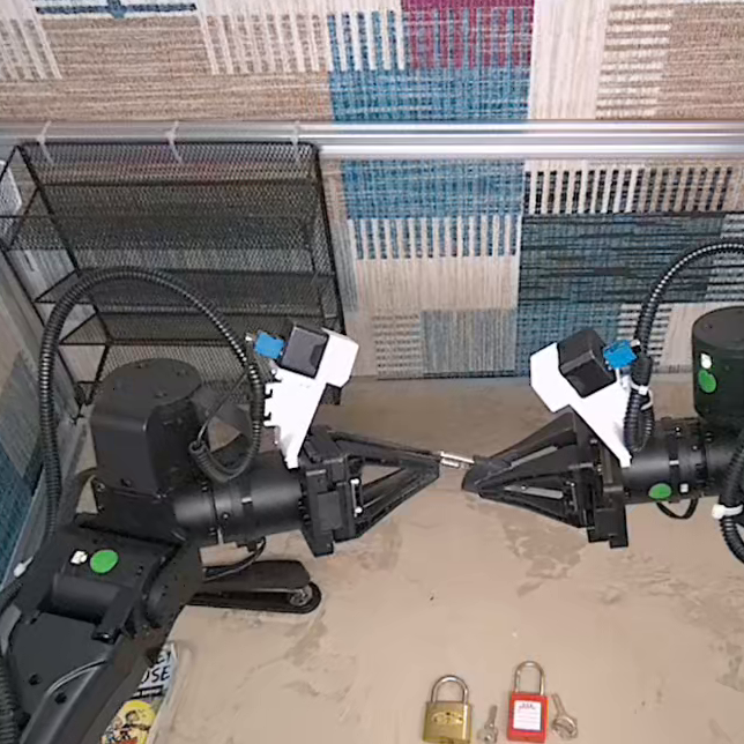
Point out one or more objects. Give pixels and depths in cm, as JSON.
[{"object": "red safety padlock", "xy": [527, 705], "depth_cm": 90.5}, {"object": "brass padlock", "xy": [446, 721], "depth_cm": 90.2}, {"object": "black stapler", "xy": [304, 596], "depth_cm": 100.1}]
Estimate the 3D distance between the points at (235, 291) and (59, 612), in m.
0.751
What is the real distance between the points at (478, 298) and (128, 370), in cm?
70.2
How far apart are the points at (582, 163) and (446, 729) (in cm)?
66.2
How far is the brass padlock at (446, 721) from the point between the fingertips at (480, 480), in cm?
36.9
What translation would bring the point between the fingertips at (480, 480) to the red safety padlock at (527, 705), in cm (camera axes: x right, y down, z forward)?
5.6, 23.6, 27.1
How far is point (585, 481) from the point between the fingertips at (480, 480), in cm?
8.2
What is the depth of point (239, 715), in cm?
92.5
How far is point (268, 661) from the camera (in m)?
0.972
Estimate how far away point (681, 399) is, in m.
1.230
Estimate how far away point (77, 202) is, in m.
1.043
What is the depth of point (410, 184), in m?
1.048
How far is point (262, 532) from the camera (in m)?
0.580
